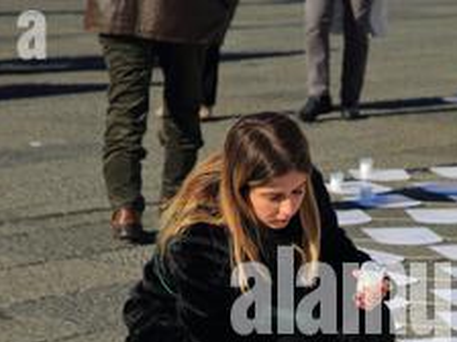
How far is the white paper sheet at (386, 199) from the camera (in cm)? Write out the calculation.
Edge pixels: (353, 200), (420, 202)
True size ≈ 30.0 cm
Size in pixels = √((420 − 353)² + (202 − 200)²) = 67 px
Focal length ≈ 1680 px
Distance from the camera = focal length × true size ÷ size in pixels = 1680 × 30.0 ÷ 67 = 752.2 cm
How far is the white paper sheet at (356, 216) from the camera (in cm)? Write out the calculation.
Edge pixels: (337, 217), (371, 217)
True size ≈ 14.8 cm
Size in pixels = 371 − 337 = 34 px
Distance from the camera = focal length × true size ÷ size in pixels = 1680 × 14.8 ÷ 34 = 731.3 cm
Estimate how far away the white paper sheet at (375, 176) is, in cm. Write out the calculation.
Edge pixels: (350, 175), (410, 175)
True size ≈ 29.4 cm
Size in pixels = 410 − 350 = 60 px
Distance from the camera = focal length × true size ÷ size in pixels = 1680 × 29.4 ÷ 60 = 823.2 cm
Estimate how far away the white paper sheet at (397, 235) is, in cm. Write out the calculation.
Edge pixels: (368, 235), (440, 236)
True size ≈ 29.4 cm
Size in pixels = √((440 − 368)² + (236 − 235)²) = 72 px
Distance from the camera = focal length × true size ÷ size in pixels = 1680 × 29.4 ÷ 72 = 686.0 cm
